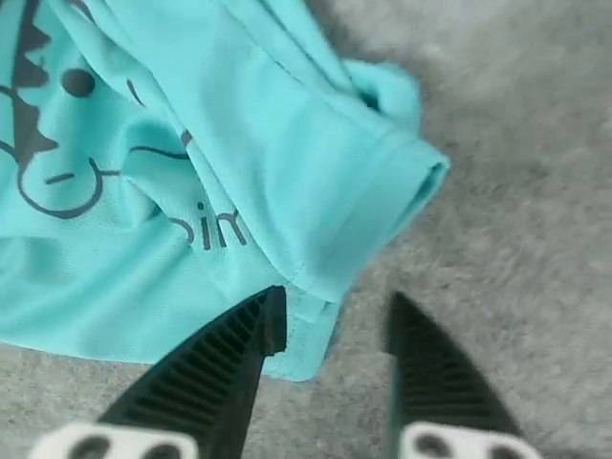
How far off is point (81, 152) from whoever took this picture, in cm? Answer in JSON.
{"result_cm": 15.7}
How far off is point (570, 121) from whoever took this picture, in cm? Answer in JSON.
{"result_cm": 17.2}
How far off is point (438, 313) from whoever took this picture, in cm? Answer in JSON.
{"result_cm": 19.7}
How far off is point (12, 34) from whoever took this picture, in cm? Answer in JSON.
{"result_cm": 14.4}
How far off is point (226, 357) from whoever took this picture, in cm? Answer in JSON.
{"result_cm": 10.0}
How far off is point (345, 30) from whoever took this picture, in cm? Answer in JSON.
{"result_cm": 15.8}
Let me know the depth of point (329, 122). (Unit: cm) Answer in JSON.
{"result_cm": 13.8}
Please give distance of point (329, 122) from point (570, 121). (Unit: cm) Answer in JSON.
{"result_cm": 10.3}
